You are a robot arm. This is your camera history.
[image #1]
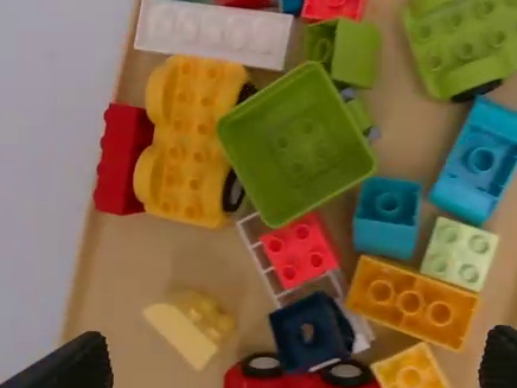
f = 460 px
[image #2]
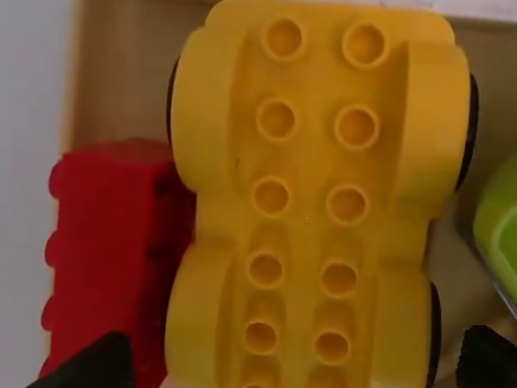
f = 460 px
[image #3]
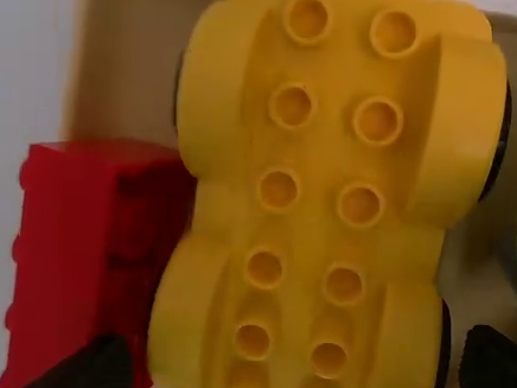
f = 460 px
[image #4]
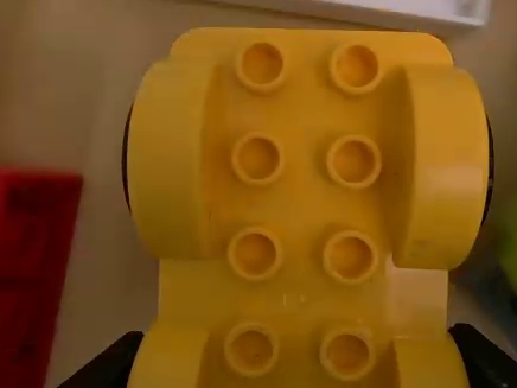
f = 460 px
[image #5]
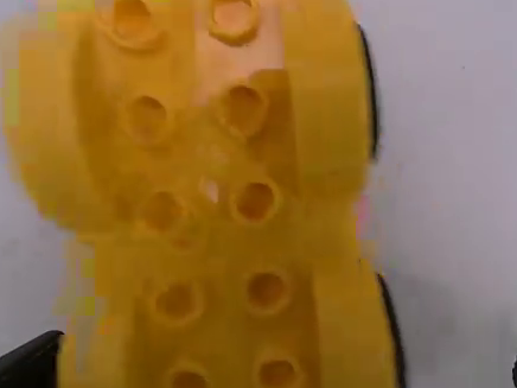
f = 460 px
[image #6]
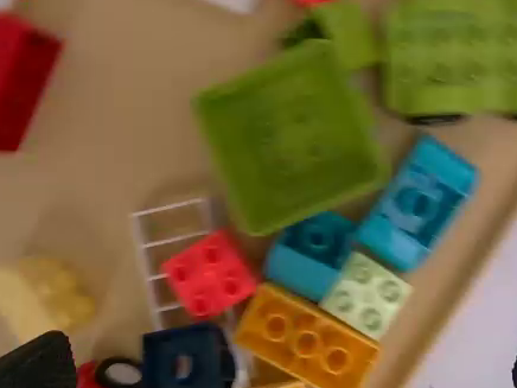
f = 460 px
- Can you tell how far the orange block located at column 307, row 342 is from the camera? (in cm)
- Approx. 22.0 cm
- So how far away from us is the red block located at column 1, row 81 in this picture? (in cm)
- Approx. 22.0 cm
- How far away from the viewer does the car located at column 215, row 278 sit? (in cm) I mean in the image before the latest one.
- Approx. 7.9 cm
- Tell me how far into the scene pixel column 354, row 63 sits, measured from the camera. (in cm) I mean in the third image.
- Approx. 8.2 cm
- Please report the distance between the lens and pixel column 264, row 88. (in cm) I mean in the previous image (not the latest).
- Approx. 7.4 cm
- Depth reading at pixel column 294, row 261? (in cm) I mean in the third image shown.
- Approx. 9.2 cm
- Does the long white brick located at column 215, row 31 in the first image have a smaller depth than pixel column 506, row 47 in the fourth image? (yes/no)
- No
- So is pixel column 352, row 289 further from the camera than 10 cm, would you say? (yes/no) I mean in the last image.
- Yes
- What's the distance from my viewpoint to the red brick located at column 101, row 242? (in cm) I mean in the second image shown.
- Approx. 9.9 cm
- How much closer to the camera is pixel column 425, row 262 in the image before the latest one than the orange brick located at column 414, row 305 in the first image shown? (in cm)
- 13.7 cm
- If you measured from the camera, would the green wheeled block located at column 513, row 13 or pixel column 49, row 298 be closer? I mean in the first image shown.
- The green wheeled block located at column 513, row 13
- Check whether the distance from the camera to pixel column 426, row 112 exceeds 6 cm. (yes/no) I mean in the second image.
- Yes
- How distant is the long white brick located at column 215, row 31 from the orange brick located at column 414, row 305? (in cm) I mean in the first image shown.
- Approx. 19.4 cm
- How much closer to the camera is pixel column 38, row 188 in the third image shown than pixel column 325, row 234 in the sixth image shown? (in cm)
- 11.7 cm
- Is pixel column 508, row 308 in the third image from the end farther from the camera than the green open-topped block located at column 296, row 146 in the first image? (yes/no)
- No
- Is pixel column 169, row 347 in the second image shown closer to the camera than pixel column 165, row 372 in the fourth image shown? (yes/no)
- No
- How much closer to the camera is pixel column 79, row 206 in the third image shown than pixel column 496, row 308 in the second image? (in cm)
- 2.4 cm
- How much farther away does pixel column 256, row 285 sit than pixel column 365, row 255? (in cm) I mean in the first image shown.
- Approx. 4.4 cm
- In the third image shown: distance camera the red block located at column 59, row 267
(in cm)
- Approx. 9.6 cm
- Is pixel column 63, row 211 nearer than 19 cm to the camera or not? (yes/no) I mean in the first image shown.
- No
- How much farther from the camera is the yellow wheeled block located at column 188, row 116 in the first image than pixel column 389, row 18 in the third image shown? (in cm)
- 19.4 cm
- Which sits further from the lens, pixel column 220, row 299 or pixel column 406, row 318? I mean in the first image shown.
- Pixel column 220, row 299
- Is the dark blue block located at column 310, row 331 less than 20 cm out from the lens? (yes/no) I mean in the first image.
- No
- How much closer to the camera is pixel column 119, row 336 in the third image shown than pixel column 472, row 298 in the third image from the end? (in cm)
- 2.1 cm
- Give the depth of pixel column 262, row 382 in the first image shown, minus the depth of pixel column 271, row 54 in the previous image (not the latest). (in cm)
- 19.4 cm
